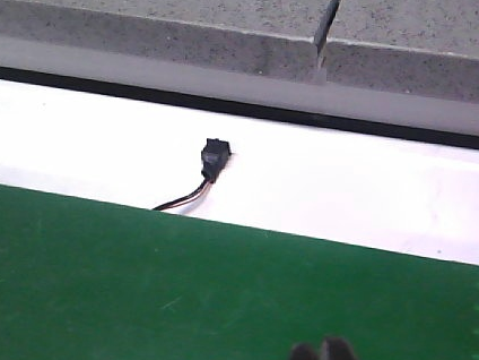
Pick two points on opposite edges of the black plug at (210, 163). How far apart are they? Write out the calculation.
Actual span ≈ 3.7 cm
Edges: (204, 178), (221, 140)
Apparent span = sqrt((221 - 204)^2 + (178 - 140)^2) = 42 px
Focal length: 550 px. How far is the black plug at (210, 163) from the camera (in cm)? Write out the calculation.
Depth = focal length * actual span / apparent span = 550 * 3.7 / 42 = 48.5 cm
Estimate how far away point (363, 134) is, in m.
0.501
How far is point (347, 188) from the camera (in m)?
0.462
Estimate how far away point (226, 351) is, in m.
0.299
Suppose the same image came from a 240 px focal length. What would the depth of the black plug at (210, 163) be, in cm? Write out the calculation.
Depth = focal length * actual span / apparent span = 240 * 3.7 / 42 = 21.1 cm
